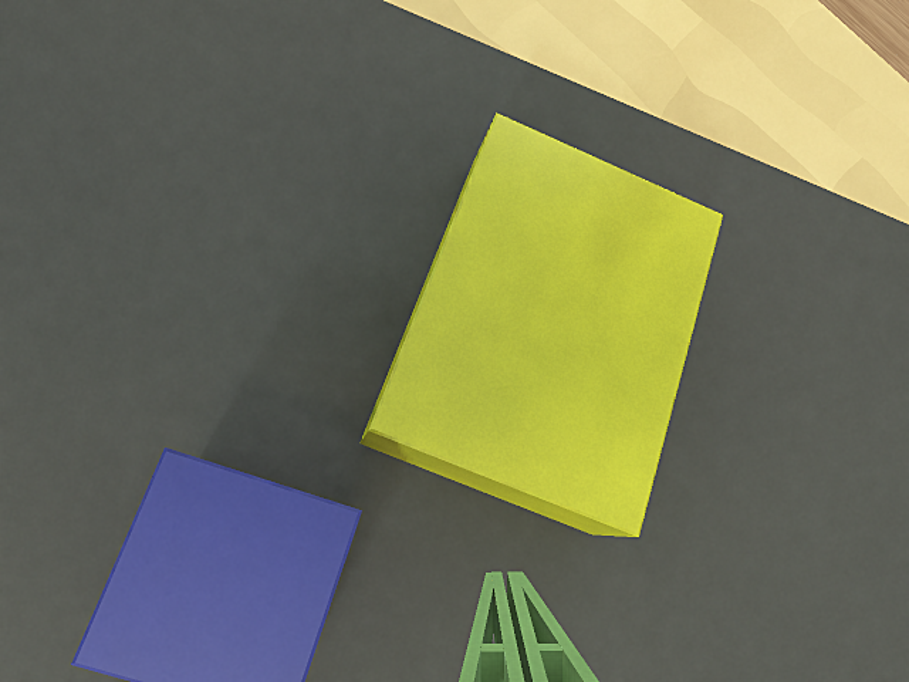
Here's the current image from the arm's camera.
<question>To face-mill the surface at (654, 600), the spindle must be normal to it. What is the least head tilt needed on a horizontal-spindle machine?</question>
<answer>About 90 degrees</answer>
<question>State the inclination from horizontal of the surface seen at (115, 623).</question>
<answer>About 0 degrees</answer>
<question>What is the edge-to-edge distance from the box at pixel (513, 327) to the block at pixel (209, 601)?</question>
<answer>About 2.1 centimetres</answer>
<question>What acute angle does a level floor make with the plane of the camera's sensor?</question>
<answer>About 18 degrees</answer>
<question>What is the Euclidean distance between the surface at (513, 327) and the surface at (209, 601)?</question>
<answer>About 11.0 centimetres</answer>
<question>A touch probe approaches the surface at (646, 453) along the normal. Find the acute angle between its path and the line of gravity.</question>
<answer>About 0 degrees</answer>
